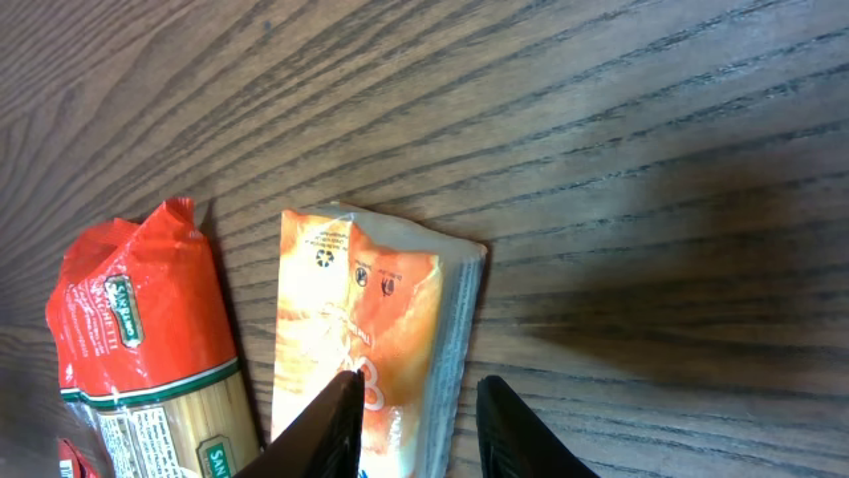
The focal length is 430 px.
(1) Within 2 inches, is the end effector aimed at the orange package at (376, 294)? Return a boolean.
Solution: True
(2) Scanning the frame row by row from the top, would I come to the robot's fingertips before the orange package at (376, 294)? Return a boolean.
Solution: False
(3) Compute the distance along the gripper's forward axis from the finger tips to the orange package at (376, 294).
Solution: Approx. 0.6 inches
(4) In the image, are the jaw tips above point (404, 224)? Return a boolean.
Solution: False
